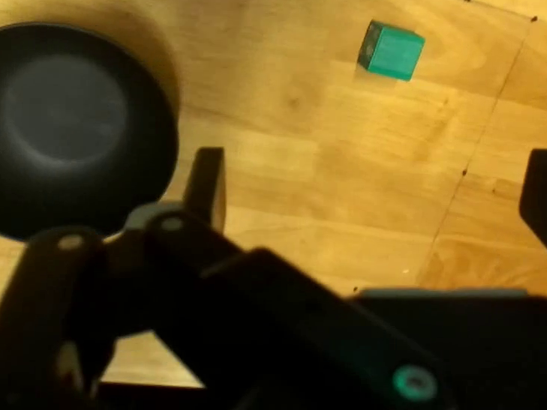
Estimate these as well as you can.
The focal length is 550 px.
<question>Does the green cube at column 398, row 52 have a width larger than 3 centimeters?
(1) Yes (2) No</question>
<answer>(1) Yes</answer>
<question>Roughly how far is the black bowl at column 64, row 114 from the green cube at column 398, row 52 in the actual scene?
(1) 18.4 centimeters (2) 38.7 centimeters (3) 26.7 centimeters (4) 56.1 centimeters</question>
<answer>(3) 26.7 centimeters</answer>
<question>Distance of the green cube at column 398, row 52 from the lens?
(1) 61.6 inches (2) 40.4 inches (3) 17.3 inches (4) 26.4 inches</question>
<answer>(3) 17.3 inches</answer>
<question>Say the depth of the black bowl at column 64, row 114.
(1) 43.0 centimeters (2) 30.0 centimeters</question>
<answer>(1) 43.0 centimeters</answer>
